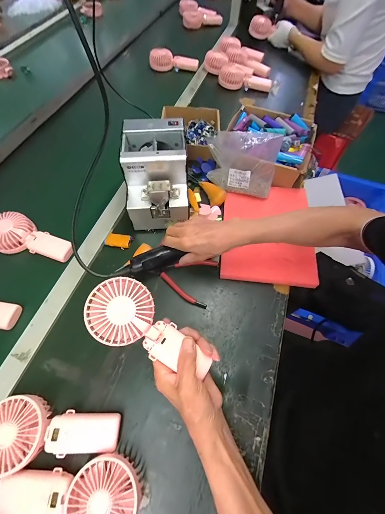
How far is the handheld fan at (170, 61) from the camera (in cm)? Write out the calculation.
Endpoints: (148, 60), (198, 61)
Real span ≈ 18.6 cm
Span in the image = √((198 - 148)² + (61 - 60)²) = 50 px
Focal length ≈ 230 px
Depth = focal length · real span / span in the image = 230 · 18.6 / 50 = 85.6 cm
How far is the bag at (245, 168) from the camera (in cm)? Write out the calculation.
Endpoints: (207, 142), (282, 142)
Real span ≈ 17.4 cm
Span in the image = 282 - 207 = 75 px
Depth = focal length · real span / span in the image = 230 · 17.4 / 75 = 53.4 cm
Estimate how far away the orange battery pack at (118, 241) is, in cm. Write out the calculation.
Endpoints: (106, 238), (130, 243)
Real span ≈ 5.4 cm
Span in the image = √((130 - 106)² + (243 - 238)²) = 25 px
Depth = focal length · real span / span in the image = 230 · 5.4 / 25 = 49.7 cm
